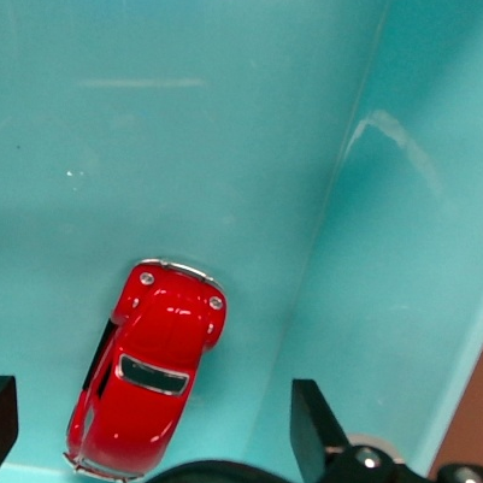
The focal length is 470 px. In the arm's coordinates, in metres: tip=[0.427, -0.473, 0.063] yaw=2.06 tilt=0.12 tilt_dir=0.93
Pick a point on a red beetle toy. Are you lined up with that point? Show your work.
Red beetle toy: pixel (149, 369)
Going straight down, the gripper lands at: (157, 345)
Error right in the picture ~ -0.004 m
Error up in the picture ~ -0.009 m
Picture right, in the arm's axes = (cos(yaw), sin(yaw)) = (cos(2.06), sin(2.06)) = (-0.470, 0.883)
Picture up, in the arm's axes = (-sin(yaw), cos(yaw)) = (-0.883, -0.470)
Move = error right * picture right + error up * picture up = -0.004 * (-0.470, 0.883) + (-0.009) * (-0.883, -0.470) = (0.010, 0.001) m
New position = tip + move = (0.427, -0.473) + (0.010, 0.001) = (0.437, -0.472) m
Distance to move = sqrt(0.010**2 + 0.001**2) = 0.010 m
Lined up (within 0.02 m)? 0.010 < 0.02, so yes
